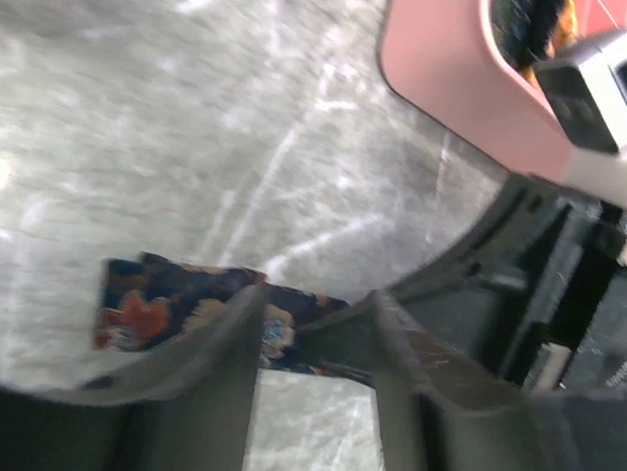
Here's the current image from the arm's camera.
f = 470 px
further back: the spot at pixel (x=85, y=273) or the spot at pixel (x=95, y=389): spot at pixel (x=85, y=273)
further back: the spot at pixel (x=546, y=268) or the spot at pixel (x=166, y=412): spot at pixel (x=546, y=268)
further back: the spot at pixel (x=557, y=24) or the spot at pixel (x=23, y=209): spot at pixel (x=557, y=24)
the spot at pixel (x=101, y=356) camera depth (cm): 20.2
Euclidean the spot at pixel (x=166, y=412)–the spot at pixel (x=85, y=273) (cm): 15.5
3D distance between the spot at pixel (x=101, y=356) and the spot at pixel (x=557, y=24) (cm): 26.8
